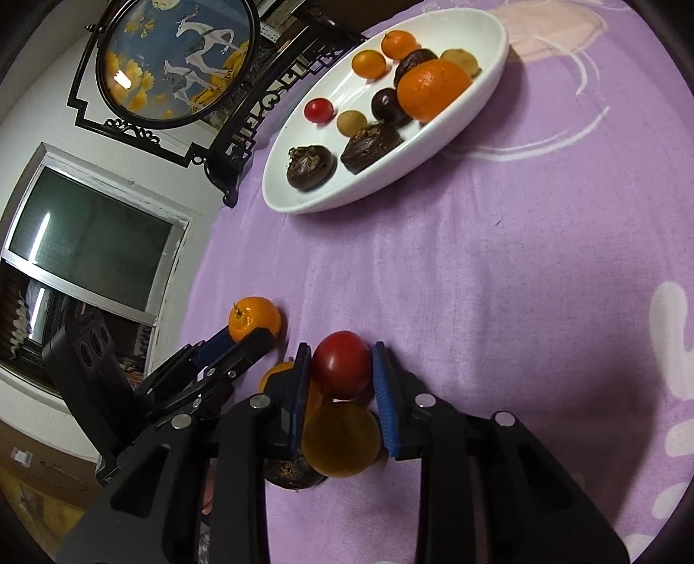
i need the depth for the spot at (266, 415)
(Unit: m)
0.072 meters
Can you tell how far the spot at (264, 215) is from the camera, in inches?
11.8 inches
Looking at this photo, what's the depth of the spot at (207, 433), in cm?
6.5 centimeters
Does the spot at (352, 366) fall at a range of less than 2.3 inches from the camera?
no
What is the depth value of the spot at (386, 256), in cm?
14.4 centimeters
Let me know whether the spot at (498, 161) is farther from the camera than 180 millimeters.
no
